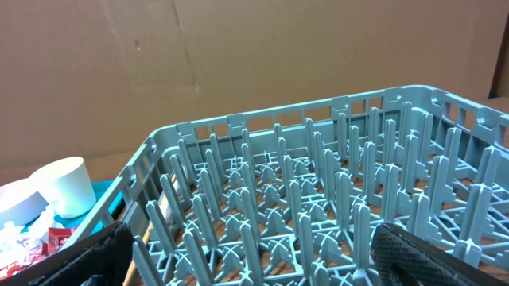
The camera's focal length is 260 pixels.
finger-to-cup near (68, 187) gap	41.5cm
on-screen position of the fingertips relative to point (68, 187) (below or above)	below
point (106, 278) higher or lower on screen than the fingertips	lower
